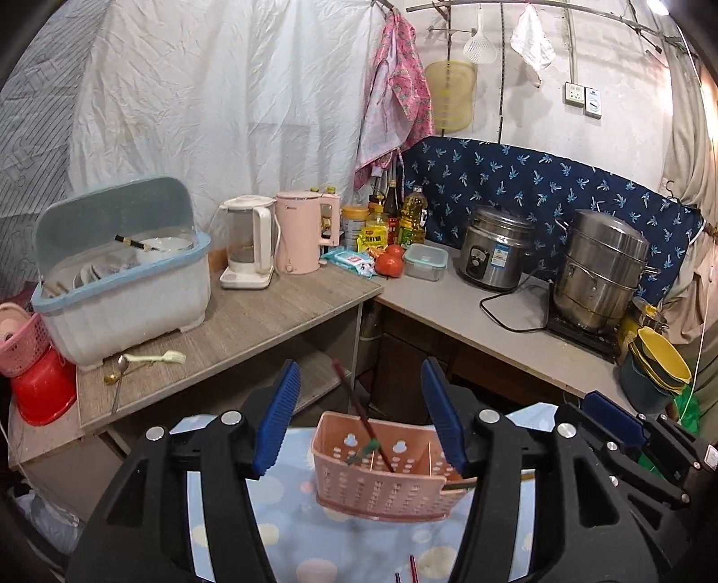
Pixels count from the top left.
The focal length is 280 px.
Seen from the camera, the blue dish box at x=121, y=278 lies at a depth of 33.1 centimeters.
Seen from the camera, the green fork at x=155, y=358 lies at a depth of 41.0 centimeters.
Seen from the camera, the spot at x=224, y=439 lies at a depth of 6.4 centimeters.
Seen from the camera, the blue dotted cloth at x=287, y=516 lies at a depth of 26.4 centimeters.
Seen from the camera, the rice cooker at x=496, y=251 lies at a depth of 80.7 centimeters.
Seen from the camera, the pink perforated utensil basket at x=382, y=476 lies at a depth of 22.3 centimeters.
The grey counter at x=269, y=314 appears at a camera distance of 60.5 centimeters.
